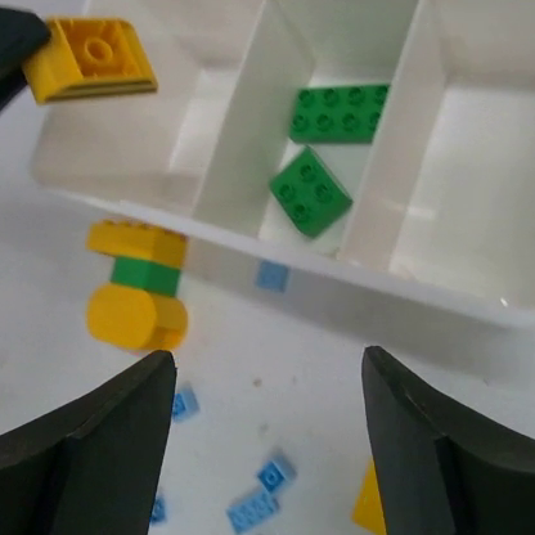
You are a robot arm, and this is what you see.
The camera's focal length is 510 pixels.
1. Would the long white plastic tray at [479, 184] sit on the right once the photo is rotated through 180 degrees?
no
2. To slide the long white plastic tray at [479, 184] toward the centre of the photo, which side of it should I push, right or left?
right
